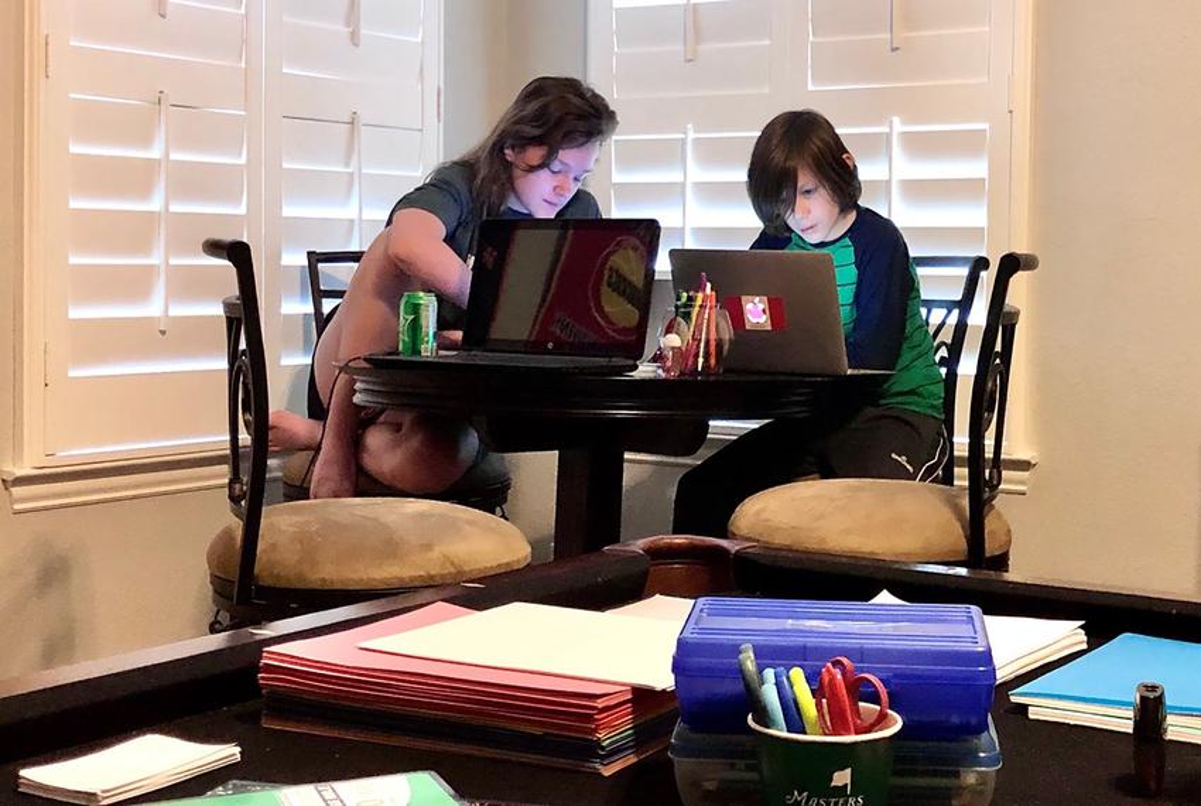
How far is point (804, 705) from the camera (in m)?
2.084
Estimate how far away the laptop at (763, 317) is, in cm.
516.4
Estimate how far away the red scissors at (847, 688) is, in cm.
210.3
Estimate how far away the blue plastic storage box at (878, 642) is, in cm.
221.6
